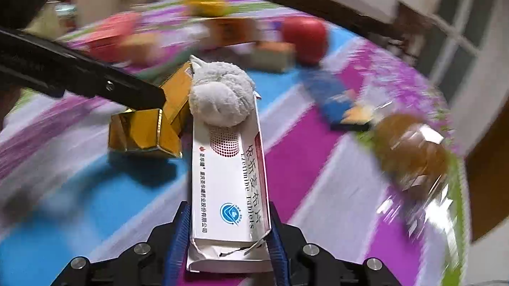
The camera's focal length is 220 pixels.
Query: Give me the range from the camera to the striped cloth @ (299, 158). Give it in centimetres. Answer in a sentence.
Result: The z-distance from the camera to the striped cloth @ (299, 158) is 17.1 cm.
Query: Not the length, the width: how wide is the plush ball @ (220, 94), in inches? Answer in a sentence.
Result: The plush ball @ (220, 94) measures 1.7 in across.
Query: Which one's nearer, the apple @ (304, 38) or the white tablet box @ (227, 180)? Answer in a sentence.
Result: Of the apple @ (304, 38) and the white tablet box @ (227, 180), the shallower in depth is the white tablet box.
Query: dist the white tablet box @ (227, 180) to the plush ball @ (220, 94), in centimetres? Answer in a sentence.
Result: Going straight from the white tablet box @ (227, 180) to the plush ball @ (220, 94) covers 5.5 cm.
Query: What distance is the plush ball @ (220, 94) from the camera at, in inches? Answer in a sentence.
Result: The depth of the plush ball @ (220, 94) is 5.4 in.
